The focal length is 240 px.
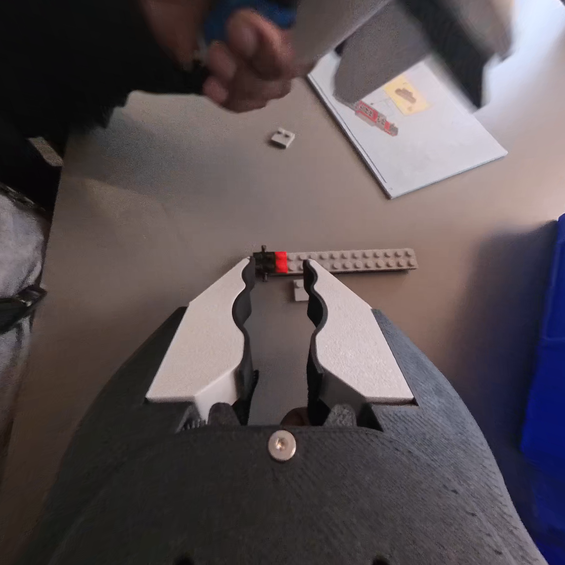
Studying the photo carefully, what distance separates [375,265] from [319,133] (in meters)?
0.141

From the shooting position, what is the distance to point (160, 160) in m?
0.209

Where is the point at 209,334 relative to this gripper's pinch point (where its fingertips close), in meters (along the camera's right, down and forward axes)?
(-0.024, 0.033, -0.071)

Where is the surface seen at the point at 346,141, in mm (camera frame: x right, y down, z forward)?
(60, -131, 221)

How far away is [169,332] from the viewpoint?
82 millimetres

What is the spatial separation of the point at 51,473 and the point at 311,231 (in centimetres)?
22.2

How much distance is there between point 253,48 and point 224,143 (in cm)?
10.2

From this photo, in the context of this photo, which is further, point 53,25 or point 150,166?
point 150,166

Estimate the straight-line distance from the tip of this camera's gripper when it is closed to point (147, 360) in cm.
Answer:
9.8

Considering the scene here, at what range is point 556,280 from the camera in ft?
0.487

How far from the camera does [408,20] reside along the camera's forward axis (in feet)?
0.382

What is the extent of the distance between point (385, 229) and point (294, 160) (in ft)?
0.331

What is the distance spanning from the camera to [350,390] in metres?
0.066

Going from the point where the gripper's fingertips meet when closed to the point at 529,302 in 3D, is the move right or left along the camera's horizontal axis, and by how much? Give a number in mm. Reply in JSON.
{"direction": "right", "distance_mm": 183}

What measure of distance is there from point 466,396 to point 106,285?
0.257 meters

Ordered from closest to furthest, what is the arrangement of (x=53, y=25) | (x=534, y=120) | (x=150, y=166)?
(x=53, y=25), (x=150, y=166), (x=534, y=120)

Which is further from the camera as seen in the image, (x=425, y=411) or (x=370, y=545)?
(x=425, y=411)

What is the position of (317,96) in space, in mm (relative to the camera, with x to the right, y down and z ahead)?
(36, -188, 239)

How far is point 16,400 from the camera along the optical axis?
149mm

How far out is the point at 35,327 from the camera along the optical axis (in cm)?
16.1

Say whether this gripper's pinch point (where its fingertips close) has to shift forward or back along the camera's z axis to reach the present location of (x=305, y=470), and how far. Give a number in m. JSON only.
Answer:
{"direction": "back", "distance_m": 0.106}

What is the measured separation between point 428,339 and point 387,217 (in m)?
0.100

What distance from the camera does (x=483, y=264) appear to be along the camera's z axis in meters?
0.183

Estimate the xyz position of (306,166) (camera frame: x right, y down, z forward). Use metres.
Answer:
(0.021, -0.103, 0.211)

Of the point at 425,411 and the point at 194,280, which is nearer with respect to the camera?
the point at 425,411

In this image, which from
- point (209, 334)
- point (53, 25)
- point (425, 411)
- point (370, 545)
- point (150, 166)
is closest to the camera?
point (370, 545)

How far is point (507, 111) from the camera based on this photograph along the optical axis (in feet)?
0.779
